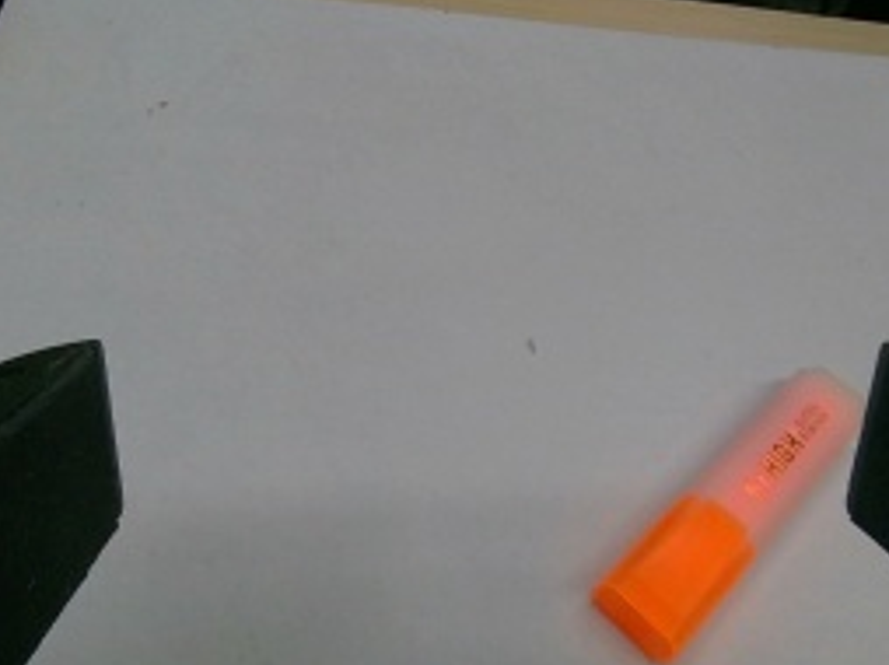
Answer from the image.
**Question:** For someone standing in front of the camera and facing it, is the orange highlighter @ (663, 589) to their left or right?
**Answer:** left

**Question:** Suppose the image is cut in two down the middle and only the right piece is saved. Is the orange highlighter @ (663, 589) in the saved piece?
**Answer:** yes

